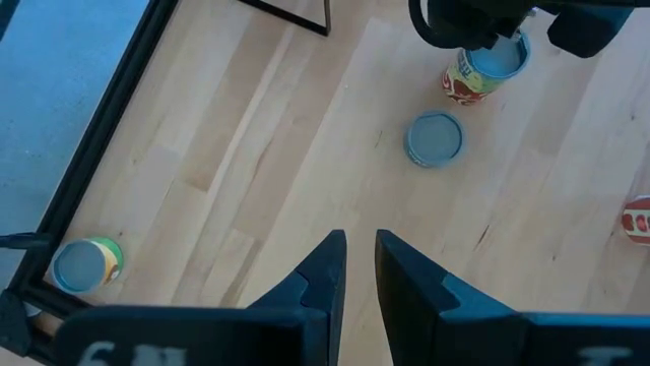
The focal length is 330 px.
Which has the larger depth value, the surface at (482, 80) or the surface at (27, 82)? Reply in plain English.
When the surface at (482, 80) and the surface at (27, 82) are compared by camera distance, the farther is the surface at (27, 82).

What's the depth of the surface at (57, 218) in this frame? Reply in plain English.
From the lens, the surface at (57, 218) is about 16.0 in away.

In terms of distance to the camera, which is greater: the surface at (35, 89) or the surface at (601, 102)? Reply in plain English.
Of the two, the surface at (35, 89) and the surface at (601, 102), the farther is the surface at (35, 89).

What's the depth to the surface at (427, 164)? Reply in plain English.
The estimated depth of the surface at (427, 164) from the camera is 15.1 in.

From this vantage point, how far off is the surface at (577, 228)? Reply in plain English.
The range from the camera to the surface at (577, 228) is 15.6 in.

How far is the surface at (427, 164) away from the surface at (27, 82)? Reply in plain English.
The distance from the surface at (427, 164) to the surface at (27, 82) is 58.1 in.

